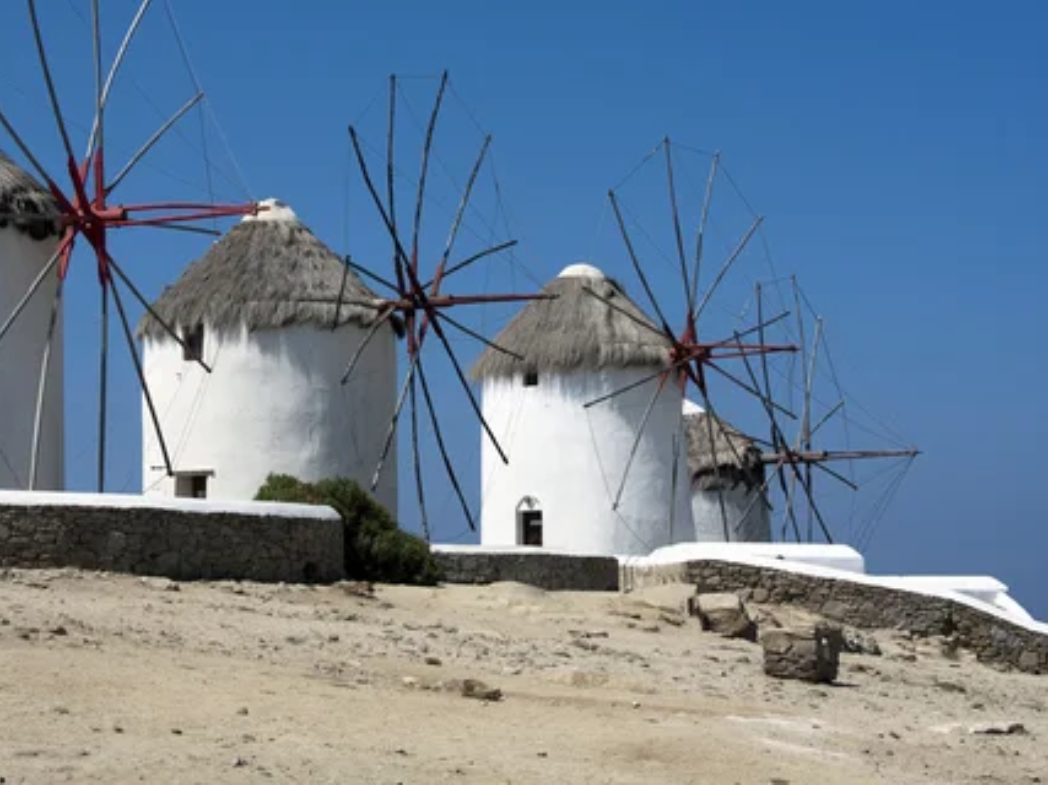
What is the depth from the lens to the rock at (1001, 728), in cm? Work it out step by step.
Edge pixels: (969, 731), (1025, 728)
True size across the view: about 39.9 cm
Size in the image = sqrt((1025 - 969)^2 + (731 - 728)^2) = 56 px
Focal length: about 2040 px
Depth = focal length * true size / size in the image = 2040 * 39.9 / 56 = 1453.5 cm
